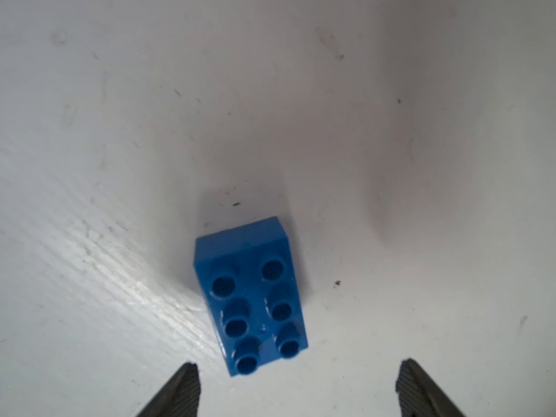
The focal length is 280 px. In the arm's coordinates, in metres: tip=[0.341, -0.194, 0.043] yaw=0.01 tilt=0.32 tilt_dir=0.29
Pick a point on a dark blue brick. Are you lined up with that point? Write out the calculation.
Dark blue brick: pixel (249, 298)
Spot straight below the gripper: (286, 346)
Error right in the picture: about -0.012 m
Error up in the picture: about 0.020 m
Picture right, in the arm's axes = (cos(yaw), sin(yaw)) = (cos(0.01), sin(0.01)) = (1.000, 0.010)
Picture up, in the arm's axes = (-sin(yaw), cos(yaw)) = (-0.010, 1.000)
Move = error right * picture right + error up * picture up = -0.012 * (1.000, 0.010) + 0.020 * (-0.010, 1.000) = (-0.012, 0.020) m
New position = tip + move = (0.341, -0.194) + (-0.012, 0.020) = (0.329, -0.174) m
Distance to move = sqrt((-0.012)^2 + 0.020^2) = 0.023 m
Lined up (within 0.02 m)? 0.023 >= 0.02, so no
